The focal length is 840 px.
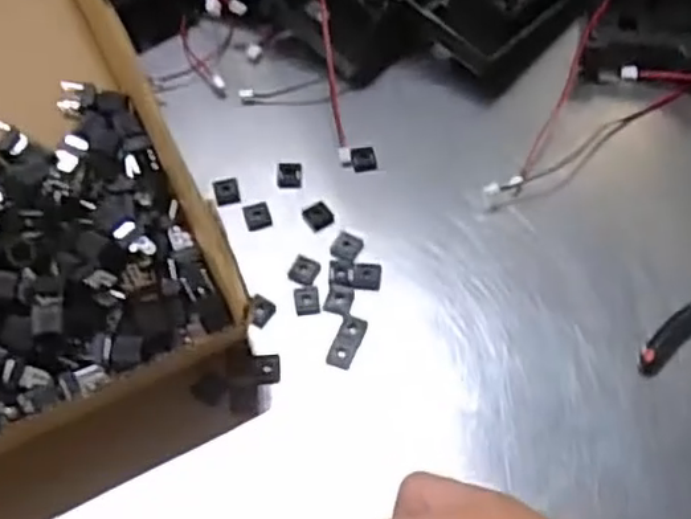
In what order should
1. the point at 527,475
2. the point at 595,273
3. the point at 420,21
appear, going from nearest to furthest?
1. the point at 527,475
2. the point at 595,273
3. the point at 420,21

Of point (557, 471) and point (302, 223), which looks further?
point (302, 223)

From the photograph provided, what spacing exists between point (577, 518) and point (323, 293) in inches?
6.15

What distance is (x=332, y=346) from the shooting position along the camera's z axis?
39.7 cm

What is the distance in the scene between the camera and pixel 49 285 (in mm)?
363

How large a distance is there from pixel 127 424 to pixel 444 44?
27.0cm

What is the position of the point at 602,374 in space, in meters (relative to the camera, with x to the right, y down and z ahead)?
(0.120, 0.053, 0.385)

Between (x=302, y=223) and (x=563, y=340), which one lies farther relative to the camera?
(x=302, y=223)

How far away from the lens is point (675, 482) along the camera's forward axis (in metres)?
0.358

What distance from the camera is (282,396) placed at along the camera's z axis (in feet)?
1.283

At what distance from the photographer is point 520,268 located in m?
0.420

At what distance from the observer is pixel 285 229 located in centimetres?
43.3

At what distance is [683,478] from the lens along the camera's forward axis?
0.359 metres

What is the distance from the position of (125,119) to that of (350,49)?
140 mm

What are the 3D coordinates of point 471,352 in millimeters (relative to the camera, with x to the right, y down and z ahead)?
(60, 44, 394)

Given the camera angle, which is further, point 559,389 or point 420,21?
point 420,21

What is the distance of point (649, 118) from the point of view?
1.573 ft

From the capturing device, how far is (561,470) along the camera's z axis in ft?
1.191

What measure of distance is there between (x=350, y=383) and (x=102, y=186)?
149mm

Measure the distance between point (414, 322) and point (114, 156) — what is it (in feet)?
0.542

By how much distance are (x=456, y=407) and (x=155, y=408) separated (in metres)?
0.135

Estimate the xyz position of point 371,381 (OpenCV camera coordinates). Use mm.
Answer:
(12, 57, 392)

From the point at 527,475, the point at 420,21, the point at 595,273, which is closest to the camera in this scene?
the point at 527,475
